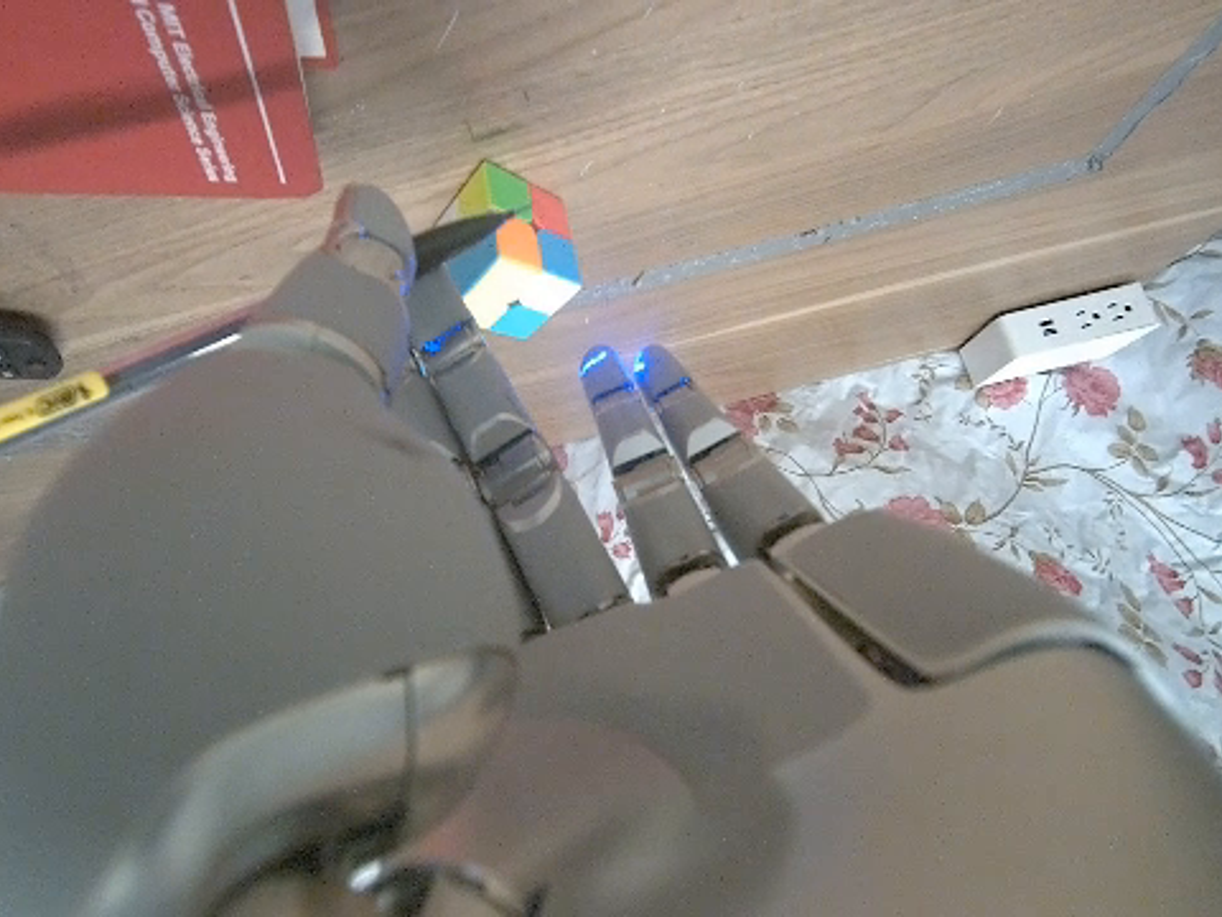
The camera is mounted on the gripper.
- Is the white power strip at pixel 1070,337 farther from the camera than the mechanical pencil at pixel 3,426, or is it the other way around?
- the white power strip
